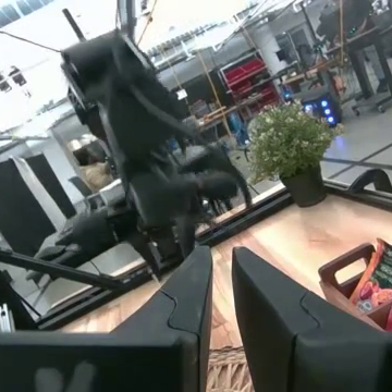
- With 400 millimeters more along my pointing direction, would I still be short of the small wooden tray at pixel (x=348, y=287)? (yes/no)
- no
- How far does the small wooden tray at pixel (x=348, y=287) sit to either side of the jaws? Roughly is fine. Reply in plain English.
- Compared with the fingertips, the small wooden tray at pixel (x=348, y=287) sits off to the side by 174 millimeters right.
